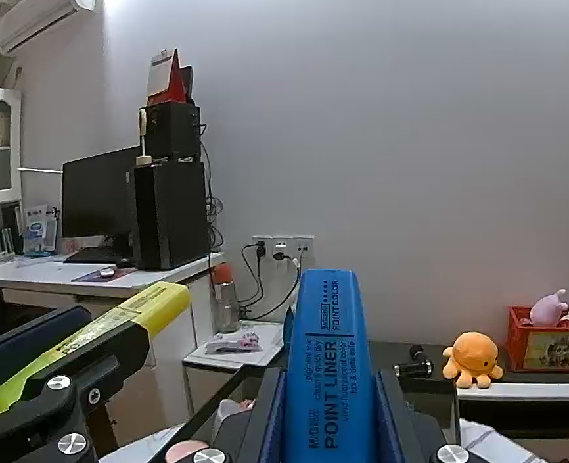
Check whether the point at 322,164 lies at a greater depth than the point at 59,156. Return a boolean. false
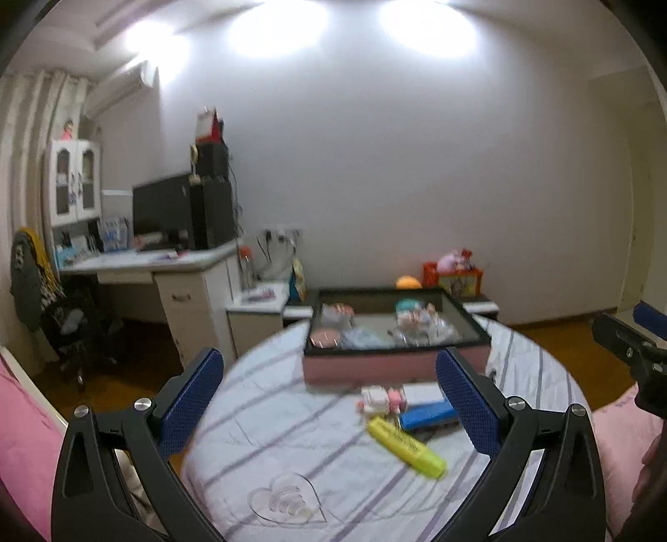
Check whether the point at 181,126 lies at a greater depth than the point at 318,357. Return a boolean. true
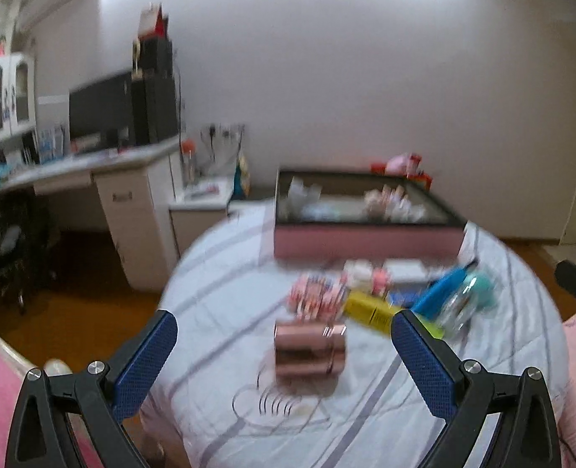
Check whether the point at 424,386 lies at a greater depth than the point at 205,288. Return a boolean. false
